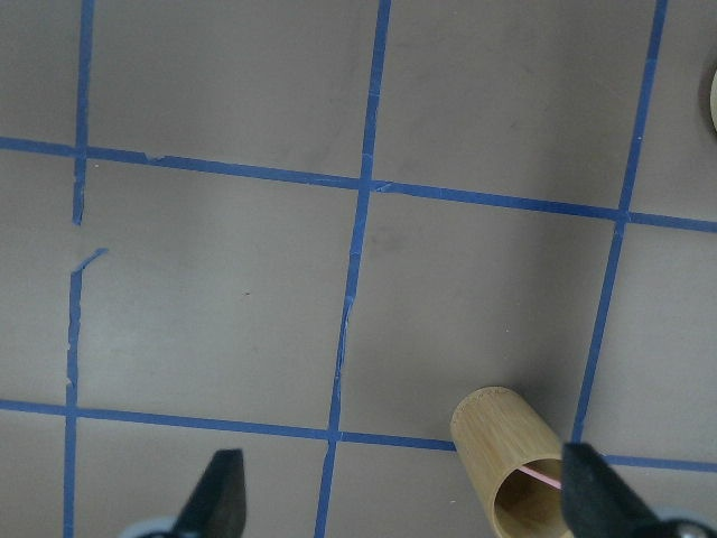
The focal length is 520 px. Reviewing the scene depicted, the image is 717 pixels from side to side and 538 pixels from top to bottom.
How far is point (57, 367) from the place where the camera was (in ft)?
1.548

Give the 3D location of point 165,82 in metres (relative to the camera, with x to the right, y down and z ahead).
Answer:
(-0.168, -0.154, 0.436)

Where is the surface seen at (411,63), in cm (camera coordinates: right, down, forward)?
(4.0, -17.2, 44.1)

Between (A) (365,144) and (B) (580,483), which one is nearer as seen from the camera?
(B) (580,483)

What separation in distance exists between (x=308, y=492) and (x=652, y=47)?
0.513 m

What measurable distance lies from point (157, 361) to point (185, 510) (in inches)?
15.53

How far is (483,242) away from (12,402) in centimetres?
45.7

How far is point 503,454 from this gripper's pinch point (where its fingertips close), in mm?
259

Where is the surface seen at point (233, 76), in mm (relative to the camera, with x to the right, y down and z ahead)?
(-111, -160, 437)

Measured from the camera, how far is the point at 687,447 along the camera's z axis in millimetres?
512

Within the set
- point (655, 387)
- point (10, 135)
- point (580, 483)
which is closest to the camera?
point (580, 483)

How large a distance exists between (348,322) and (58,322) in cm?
26.1

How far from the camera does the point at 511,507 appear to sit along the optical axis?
1.410 ft

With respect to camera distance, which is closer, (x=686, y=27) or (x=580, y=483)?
(x=580, y=483)

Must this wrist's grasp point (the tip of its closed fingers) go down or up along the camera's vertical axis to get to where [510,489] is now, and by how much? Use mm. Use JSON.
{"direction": "down", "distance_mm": 135}

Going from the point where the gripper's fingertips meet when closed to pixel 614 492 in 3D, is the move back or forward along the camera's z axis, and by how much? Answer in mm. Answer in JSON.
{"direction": "back", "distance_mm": 42}

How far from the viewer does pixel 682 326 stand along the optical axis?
0.491 m

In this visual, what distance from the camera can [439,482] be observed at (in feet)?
1.663

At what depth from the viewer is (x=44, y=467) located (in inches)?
19.18

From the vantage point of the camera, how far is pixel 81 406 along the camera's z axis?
18.85 inches

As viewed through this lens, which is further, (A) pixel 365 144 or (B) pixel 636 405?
(B) pixel 636 405

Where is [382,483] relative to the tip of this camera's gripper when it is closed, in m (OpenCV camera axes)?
(0.006, 0.152, 0.345)

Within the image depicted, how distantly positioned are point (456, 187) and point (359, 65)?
5.29 inches

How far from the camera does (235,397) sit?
484 millimetres

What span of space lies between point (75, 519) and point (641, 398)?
560 mm

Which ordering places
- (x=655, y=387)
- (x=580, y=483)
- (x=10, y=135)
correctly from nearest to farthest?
(x=580, y=483), (x=10, y=135), (x=655, y=387)

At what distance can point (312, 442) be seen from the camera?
0.494 meters
